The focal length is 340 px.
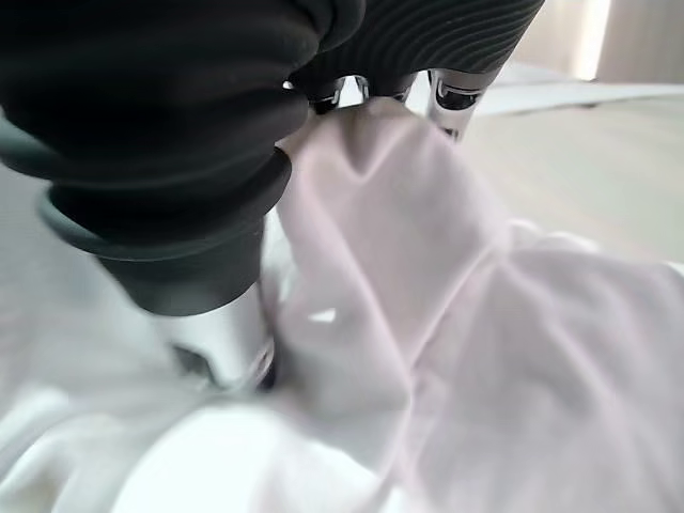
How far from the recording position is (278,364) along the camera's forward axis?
0.104 metres

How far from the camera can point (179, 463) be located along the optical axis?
0.312 ft

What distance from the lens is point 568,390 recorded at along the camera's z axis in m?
0.116

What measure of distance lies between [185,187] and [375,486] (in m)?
0.094

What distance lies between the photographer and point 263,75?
50 mm

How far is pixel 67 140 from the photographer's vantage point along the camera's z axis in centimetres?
4.2

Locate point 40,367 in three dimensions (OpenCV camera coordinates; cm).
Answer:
(-9.8, 3.3, 11.5)

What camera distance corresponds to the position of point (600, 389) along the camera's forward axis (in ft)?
0.384

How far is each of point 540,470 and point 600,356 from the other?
0.163 ft

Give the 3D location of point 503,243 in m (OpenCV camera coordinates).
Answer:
(0.078, -0.012, 0.152)

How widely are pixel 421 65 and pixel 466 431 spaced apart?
0.113m

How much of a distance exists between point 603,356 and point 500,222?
6.2 cm

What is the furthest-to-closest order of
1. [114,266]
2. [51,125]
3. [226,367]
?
[226,367], [114,266], [51,125]

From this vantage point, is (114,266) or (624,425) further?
(624,425)

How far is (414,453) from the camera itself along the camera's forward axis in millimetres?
106

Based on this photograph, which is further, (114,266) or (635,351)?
(635,351)

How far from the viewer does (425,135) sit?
0.107 metres
